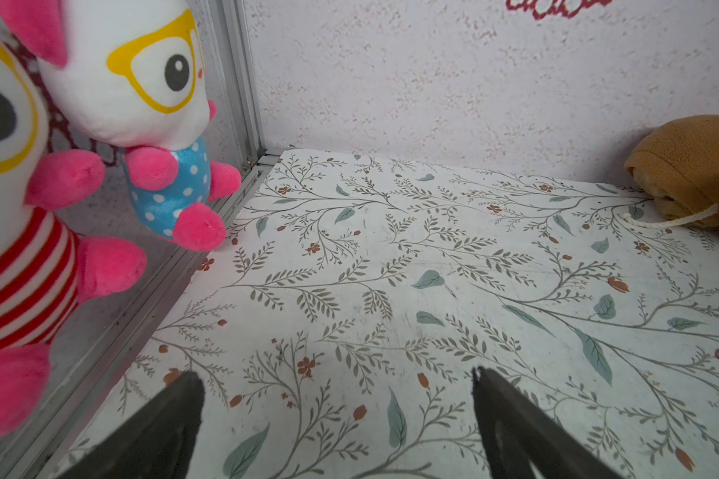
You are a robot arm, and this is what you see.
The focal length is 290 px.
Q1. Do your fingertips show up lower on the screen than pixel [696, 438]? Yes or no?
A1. No

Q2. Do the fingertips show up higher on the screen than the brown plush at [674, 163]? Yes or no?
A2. No

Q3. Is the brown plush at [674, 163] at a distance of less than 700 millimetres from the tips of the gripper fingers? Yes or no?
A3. Yes

